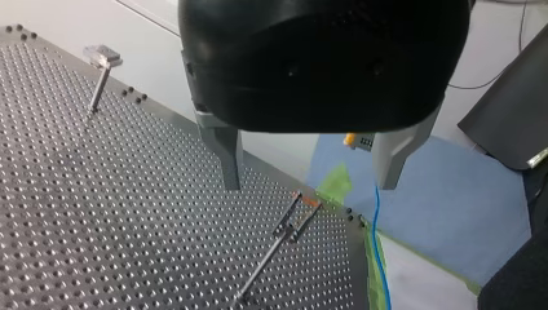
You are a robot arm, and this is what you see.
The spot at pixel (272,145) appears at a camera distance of 132.7 centimeters.
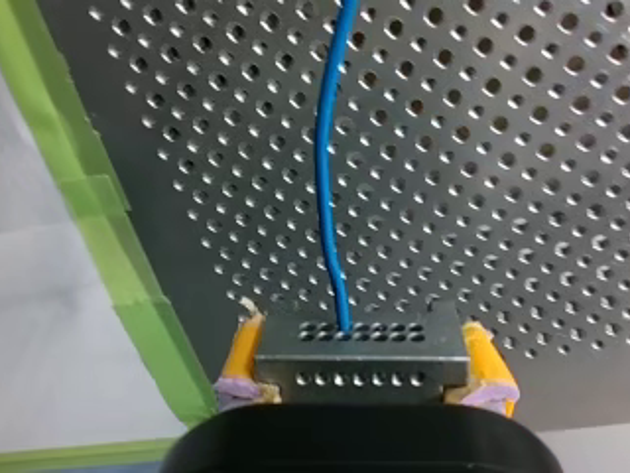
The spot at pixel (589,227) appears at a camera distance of 32.1 centimeters.
